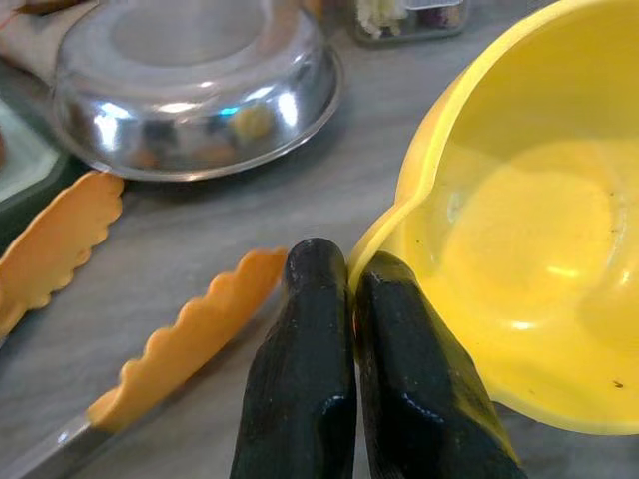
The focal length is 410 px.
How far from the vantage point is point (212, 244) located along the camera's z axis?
0.201 meters

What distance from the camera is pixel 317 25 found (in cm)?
24.2

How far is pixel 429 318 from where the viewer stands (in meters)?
0.070

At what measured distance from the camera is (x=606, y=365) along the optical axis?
0.445 ft

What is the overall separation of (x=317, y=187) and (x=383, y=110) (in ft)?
0.263

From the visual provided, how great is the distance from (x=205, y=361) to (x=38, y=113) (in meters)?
0.217

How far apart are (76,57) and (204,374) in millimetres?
179

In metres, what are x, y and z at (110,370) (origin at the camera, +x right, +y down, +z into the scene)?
(-0.085, 0.053, 0.160)

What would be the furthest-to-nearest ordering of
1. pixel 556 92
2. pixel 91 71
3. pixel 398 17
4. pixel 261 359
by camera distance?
pixel 398 17
pixel 91 71
pixel 556 92
pixel 261 359

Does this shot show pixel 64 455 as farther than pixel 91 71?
No

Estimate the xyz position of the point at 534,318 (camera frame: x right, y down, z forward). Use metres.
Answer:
(0.076, 0.029, 0.147)

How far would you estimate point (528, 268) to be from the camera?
0.489 feet

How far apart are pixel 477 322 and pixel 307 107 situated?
0.457 ft

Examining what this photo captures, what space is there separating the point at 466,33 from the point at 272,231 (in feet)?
0.789

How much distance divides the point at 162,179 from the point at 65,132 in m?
0.062

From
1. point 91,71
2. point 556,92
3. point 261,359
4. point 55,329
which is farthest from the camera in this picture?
point 91,71

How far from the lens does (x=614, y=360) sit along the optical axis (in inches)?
5.38

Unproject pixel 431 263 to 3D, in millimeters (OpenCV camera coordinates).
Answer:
(37, 9, 140)

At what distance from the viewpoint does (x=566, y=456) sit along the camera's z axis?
0.435 feet

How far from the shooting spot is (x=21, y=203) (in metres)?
0.198

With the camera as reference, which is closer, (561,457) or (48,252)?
(561,457)

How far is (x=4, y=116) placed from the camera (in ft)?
0.789

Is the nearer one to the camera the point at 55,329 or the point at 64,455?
the point at 64,455
